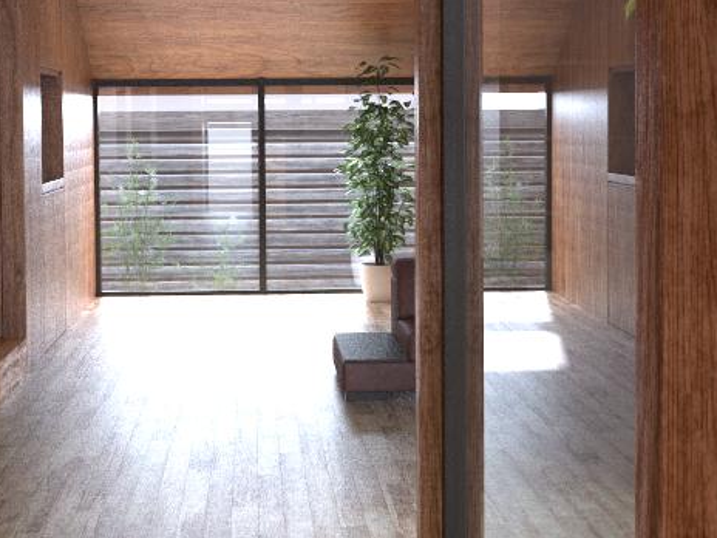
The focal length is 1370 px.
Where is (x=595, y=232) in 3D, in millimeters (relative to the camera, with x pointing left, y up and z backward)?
(-354, 55, -2065)

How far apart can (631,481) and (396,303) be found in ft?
15.5

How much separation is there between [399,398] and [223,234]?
12.9ft

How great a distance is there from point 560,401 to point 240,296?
24.8 ft

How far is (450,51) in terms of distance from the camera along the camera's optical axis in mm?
3449

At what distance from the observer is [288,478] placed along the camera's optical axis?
15.8 feet

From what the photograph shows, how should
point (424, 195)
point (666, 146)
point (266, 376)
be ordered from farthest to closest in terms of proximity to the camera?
point (266, 376), point (424, 195), point (666, 146)

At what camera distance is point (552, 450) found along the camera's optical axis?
240 cm

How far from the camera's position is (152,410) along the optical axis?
5942 millimetres

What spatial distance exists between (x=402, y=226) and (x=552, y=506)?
685 cm

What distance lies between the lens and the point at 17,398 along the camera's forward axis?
6210 millimetres

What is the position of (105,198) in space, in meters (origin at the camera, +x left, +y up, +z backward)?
(1.81, 0.50, -9.77)

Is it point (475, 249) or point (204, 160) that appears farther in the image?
point (204, 160)

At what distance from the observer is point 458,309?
3.47m

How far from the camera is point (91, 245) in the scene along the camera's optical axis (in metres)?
9.55

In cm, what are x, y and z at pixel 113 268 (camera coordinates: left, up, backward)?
(176, 1, -982)

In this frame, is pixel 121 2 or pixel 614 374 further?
pixel 121 2

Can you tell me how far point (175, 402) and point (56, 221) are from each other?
214 centimetres

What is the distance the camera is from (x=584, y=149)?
83.4 inches

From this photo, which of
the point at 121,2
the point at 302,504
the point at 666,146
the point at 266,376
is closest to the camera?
the point at 666,146

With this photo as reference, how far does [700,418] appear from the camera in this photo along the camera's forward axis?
1.48 m

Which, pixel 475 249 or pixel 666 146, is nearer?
pixel 666 146

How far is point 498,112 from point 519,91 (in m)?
0.23
